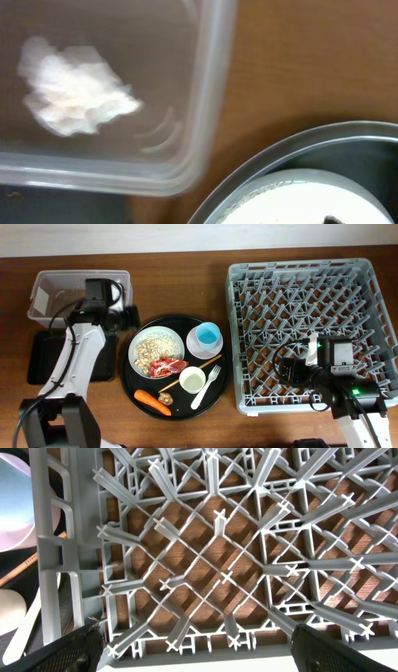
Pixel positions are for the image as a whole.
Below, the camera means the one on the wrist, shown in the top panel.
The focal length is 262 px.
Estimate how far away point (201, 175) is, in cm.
21.7
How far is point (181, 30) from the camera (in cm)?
21.9
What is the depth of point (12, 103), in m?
0.198
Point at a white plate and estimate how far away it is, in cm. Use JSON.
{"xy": [311, 199], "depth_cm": 21.1}
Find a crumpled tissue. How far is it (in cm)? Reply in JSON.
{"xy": [75, 87], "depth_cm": 20.1}
